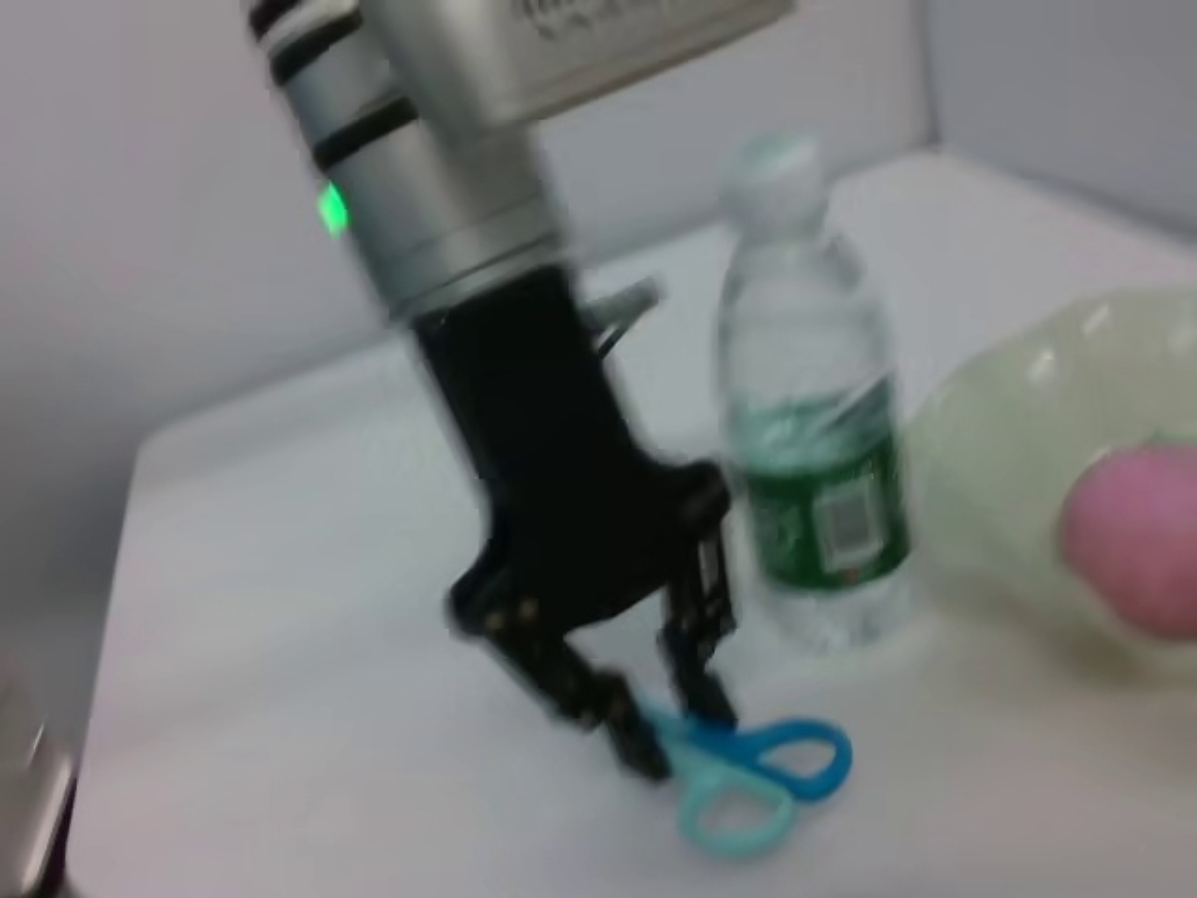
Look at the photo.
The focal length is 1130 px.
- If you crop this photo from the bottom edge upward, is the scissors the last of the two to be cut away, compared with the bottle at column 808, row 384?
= no
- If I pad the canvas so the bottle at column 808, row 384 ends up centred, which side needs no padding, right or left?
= left
